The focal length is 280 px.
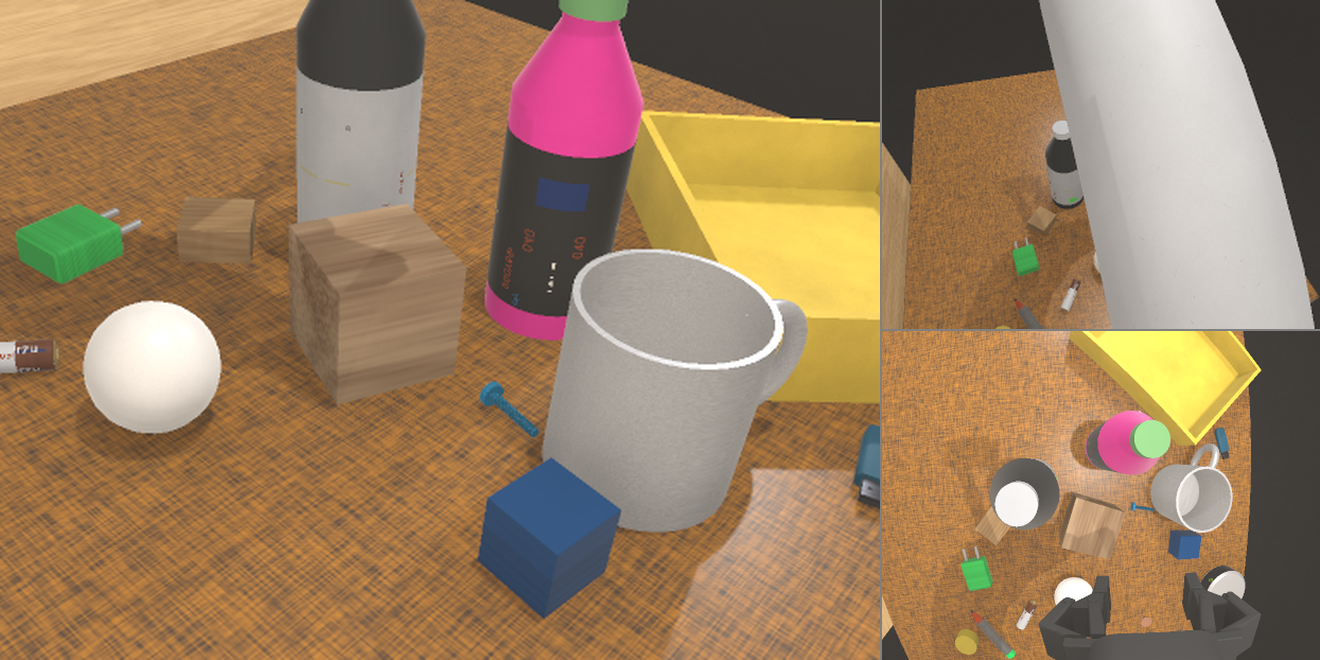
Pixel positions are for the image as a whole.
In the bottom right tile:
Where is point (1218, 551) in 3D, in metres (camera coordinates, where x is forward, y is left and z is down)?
(0.434, -0.201, 0.094)

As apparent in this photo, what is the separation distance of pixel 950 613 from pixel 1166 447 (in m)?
0.396

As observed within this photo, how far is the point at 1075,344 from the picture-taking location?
1.149 ft

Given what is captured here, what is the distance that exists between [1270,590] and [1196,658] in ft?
5.431

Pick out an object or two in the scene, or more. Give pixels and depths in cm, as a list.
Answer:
- ball (1072, 589): 34.7 cm
- mug (1196, 493): 40.7 cm
- bolt (1140, 507): 39.0 cm
- block (1184, 545): 38.0 cm
- cube (1091, 526): 32.5 cm
- bottle (1021, 495): 18.2 cm

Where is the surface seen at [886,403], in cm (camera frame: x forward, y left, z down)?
(30.9, 31.9, -14.0)

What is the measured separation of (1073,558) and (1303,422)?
154.5 cm

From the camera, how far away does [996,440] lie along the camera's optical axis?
350 mm

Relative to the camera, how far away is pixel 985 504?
0.358m

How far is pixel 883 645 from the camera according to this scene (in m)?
0.971

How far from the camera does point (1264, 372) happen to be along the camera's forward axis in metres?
1.151

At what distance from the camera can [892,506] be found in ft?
1.082

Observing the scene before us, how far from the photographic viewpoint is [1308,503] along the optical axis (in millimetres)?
1315

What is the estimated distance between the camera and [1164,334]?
0.366 m
